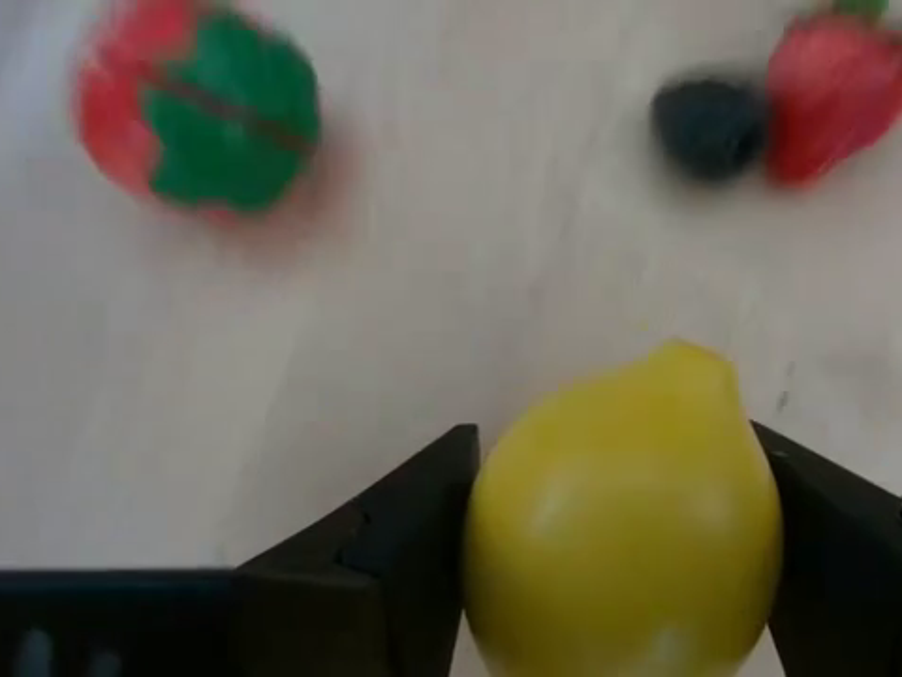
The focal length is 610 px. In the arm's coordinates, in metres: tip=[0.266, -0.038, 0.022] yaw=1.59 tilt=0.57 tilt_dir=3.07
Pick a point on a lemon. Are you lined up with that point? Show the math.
Lemon: pixel (621, 512)
Where the gripper would land: (590, 450)
Gap right in the picture ≈ -0.002 m
Gap up in the picture ≈ -0.009 m
Picture right, in the arm's axes = (cos(yaw), sin(yaw)) = (cos(1.59), sin(1.59)) = (-0.019, 1.000)
Picture up, in the arm's axes = (-sin(yaw), cos(yaw)) = (-1.000, -0.019)
Move = gap right × picture right + gap up × picture up = -0.002 × (-0.019, 1.000) + (-0.009) × (-1.000, -0.019) = (0.009, -0.002) m
Target = tip + move = (0.266, -0.038) + (0.009, -0.002) = (0.275, -0.040) m
Distance to move = √(0.009² + (-0.002)²) = 0.009 m
Lined up (within 0.02 m)? 0.009 < 0.02, so yes
